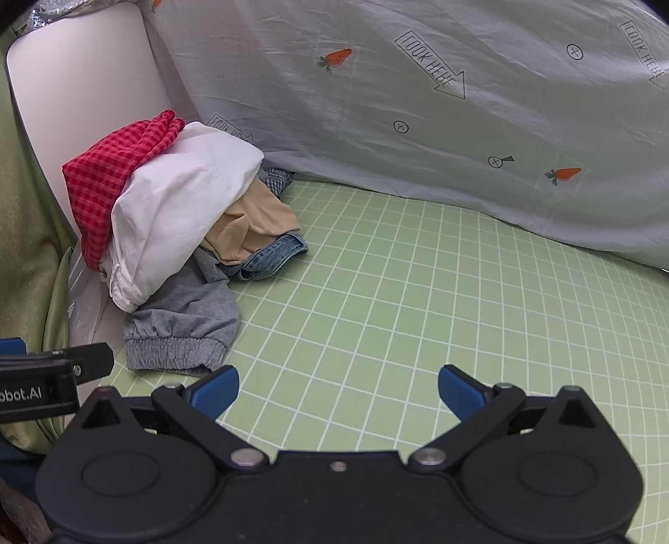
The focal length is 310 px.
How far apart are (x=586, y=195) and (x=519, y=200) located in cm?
14.2

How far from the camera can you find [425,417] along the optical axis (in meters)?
0.321

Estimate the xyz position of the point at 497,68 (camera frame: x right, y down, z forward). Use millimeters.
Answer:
(245, -346, 351)

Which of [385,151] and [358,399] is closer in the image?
[358,399]

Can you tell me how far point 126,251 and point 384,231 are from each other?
1.377ft

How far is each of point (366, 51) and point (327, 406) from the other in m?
0.545

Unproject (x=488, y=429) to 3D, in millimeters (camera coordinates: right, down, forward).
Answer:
(35, 33, 64)

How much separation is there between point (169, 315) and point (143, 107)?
1.855ft

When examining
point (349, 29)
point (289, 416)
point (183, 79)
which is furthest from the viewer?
point (183, 79)

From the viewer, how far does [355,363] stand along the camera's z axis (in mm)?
374

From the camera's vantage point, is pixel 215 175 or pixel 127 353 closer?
pixel 127 353

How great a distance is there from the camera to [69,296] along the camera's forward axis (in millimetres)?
445

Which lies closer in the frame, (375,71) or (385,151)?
(375,71)

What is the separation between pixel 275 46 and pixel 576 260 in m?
0.716

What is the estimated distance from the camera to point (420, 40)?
0.368 m

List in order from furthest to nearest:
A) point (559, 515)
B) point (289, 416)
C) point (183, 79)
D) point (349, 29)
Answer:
point (183, 79) → point (349, 29) → point (289, 416) → point (559, 515)

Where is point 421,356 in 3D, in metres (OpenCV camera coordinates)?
(0.101, 0.080, 0.377)

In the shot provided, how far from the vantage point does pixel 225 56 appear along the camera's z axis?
500mm

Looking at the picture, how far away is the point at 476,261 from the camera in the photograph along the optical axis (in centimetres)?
49.2

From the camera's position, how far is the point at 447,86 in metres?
0.415

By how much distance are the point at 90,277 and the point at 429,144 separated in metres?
0.702

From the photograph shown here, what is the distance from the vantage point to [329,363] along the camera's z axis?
37.5 centimetres

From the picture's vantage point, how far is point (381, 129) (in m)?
0.540
